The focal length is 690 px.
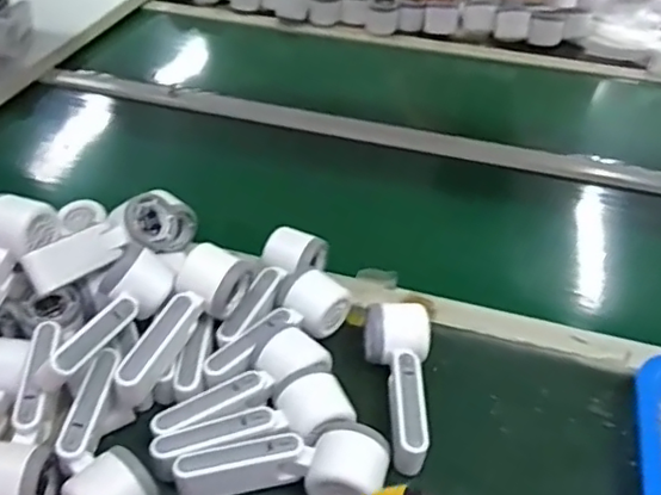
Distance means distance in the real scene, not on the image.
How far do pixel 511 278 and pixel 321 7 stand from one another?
78.8 cm

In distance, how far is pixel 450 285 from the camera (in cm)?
171.2

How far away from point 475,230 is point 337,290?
103.7 cm

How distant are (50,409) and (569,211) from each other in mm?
1385

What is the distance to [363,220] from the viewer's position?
158.0 centimetres

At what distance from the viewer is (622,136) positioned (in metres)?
1.33

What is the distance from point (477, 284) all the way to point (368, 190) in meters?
0.39

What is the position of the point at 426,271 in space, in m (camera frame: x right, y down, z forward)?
(0.229, 0.060, 1.684)

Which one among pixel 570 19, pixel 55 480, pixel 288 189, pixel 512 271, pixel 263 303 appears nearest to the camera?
pixel 55 480

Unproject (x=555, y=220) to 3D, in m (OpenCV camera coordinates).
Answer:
(0.523, -0.061, 1.669)

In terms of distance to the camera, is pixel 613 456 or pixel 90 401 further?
pixel 613 456

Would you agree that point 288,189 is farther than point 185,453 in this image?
Yes

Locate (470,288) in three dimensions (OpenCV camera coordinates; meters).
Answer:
(0.341, 0.102, 1.719)

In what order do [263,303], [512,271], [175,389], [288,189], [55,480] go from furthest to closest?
[512,271] → [288,189] → [263,303] → [175,389] → [55,480]

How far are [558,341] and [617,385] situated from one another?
68mm

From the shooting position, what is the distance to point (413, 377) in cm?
60.3

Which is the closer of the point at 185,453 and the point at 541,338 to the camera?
the point at 185,453

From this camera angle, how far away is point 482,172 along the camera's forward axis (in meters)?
1.57

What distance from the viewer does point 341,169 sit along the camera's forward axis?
1.49 meters

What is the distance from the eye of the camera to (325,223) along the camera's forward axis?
1549mm

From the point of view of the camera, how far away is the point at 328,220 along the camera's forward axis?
5.076 feet

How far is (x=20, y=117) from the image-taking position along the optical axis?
1066 mm

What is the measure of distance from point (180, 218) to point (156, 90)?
1.384 ft
